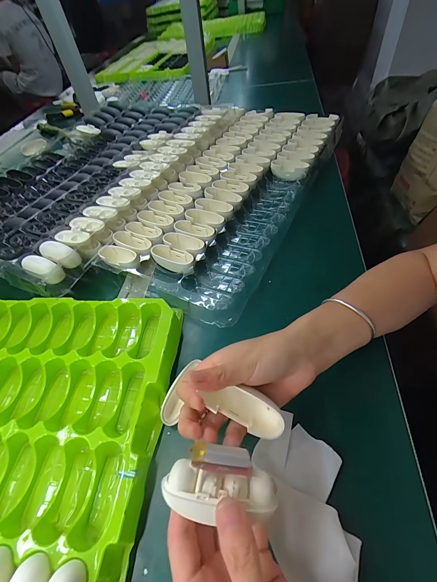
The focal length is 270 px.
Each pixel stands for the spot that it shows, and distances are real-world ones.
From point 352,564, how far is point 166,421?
0.170 m

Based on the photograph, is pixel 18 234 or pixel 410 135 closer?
pixel 18 234

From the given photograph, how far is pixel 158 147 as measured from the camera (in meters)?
0.573

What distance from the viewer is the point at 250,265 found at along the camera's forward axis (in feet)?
1.245

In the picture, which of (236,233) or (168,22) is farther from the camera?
(168,22)

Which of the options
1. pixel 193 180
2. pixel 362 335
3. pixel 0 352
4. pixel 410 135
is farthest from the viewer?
pixel 410 135

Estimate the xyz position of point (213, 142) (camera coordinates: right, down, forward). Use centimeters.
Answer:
(-1.2, -32.7, 60.0)

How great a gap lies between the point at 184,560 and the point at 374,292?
27.0 centimetres

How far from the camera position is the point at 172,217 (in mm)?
439

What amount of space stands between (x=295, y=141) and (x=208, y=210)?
270mm

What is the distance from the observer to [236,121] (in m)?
0.652

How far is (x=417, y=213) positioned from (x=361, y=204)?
24.8 cm

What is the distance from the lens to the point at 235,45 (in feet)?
4.751

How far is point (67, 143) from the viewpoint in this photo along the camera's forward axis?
695mm

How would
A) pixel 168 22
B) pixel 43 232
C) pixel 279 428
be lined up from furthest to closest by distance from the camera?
pixel 168 22, pixel 43 232, pixel 279 428

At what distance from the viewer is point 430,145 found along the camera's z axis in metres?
1.037

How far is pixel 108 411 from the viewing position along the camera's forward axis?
0.285 meters

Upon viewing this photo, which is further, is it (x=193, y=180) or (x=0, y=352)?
(x=193, y=180)

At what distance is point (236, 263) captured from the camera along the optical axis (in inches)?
15.50

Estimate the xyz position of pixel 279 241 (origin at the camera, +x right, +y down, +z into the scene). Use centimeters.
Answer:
(9.4, -7.7, 41.7)

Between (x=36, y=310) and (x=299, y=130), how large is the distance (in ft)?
1.985

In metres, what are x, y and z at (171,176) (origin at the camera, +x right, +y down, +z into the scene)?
(-0.089, -0.218, 0.518)

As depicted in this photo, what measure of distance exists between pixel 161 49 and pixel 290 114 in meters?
1.095
